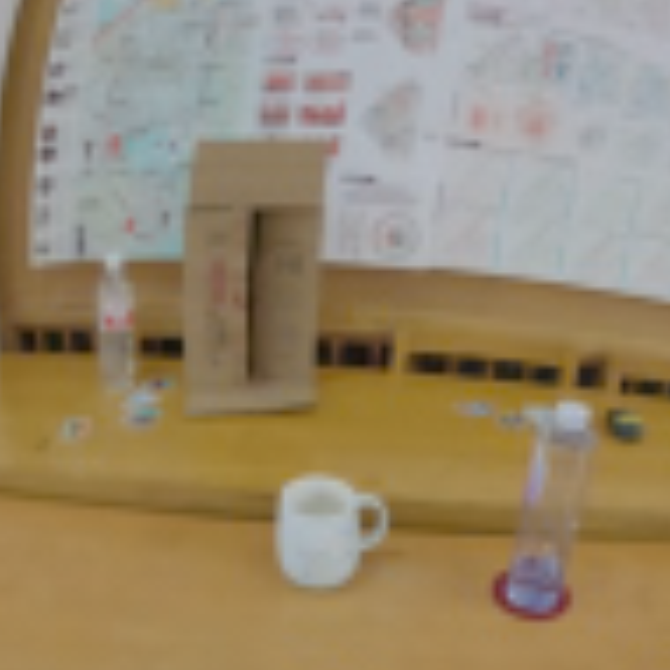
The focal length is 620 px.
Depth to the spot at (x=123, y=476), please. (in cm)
about 76.5 cm
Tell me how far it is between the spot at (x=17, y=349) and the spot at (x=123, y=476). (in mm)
about 722 mm
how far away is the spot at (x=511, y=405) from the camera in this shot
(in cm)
about 102.0 cm
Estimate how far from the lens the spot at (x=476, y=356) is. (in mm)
about 1162 mm
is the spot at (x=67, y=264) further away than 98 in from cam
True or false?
false
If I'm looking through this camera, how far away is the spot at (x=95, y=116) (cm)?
about 111.9 cm
